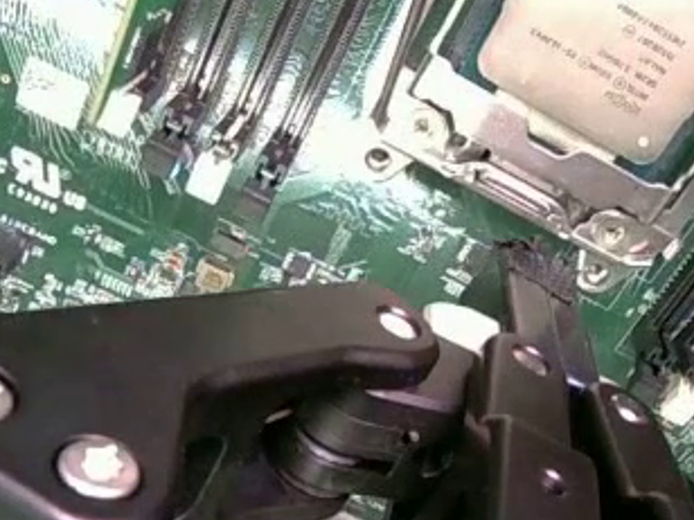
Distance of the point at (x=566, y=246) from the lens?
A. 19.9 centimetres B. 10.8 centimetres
A

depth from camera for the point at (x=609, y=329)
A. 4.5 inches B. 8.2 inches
B

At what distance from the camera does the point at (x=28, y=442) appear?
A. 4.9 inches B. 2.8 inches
B

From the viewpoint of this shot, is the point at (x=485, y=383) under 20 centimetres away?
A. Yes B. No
A

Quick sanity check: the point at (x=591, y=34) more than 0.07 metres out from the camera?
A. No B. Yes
B

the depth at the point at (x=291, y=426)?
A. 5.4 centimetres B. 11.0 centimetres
B

